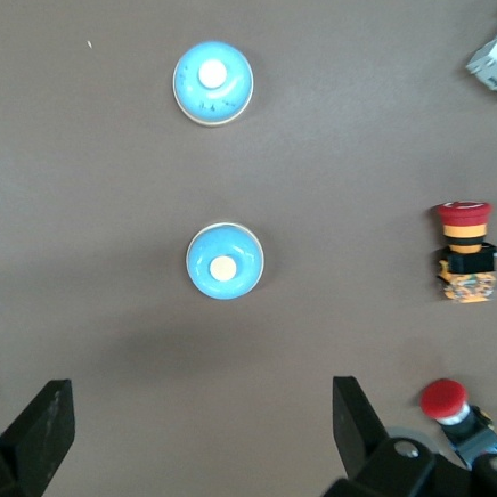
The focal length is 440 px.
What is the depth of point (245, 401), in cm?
38.6
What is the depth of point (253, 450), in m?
0.39
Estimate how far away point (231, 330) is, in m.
0.38
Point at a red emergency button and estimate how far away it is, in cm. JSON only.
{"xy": [465, 253], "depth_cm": 33.9}
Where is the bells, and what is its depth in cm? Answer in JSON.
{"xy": [213, 82], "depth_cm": 31.8}
